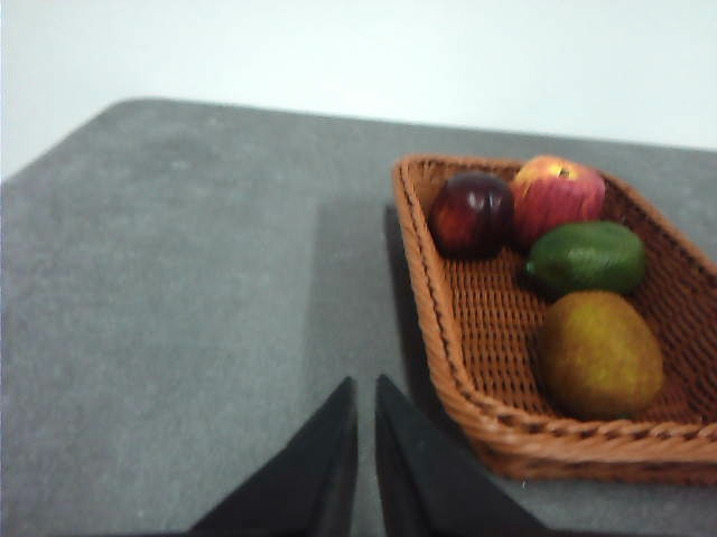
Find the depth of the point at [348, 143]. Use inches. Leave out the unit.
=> 24.4
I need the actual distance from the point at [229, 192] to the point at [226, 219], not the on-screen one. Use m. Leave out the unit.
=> 0.054
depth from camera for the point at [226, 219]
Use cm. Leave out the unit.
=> 43.2
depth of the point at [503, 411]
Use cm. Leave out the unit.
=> 20.1
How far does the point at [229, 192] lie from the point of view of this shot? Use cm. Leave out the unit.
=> 47.6
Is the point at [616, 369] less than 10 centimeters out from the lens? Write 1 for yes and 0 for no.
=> 0
